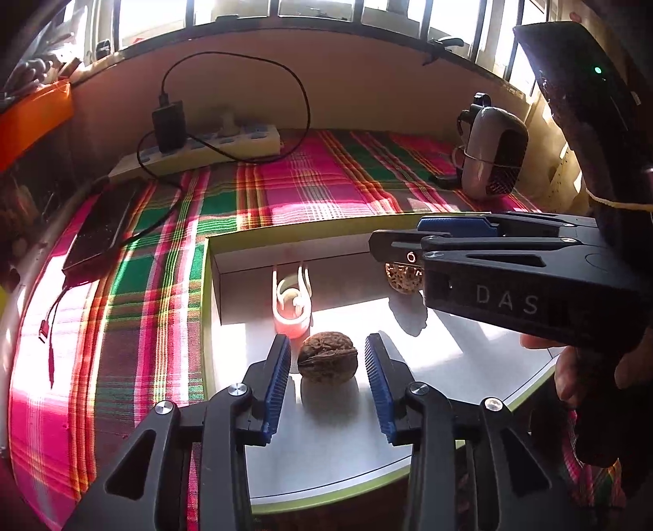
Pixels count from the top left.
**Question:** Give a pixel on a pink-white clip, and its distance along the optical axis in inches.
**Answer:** (291,304), 5.5 inches

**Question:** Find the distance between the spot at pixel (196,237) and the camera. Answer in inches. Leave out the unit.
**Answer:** 7.5

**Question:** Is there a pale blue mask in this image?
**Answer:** No.

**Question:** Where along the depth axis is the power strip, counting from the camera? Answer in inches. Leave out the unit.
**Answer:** 10.5

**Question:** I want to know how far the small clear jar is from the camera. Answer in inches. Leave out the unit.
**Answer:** No small clear jar in view.

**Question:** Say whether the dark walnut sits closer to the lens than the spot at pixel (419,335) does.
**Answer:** Yes.

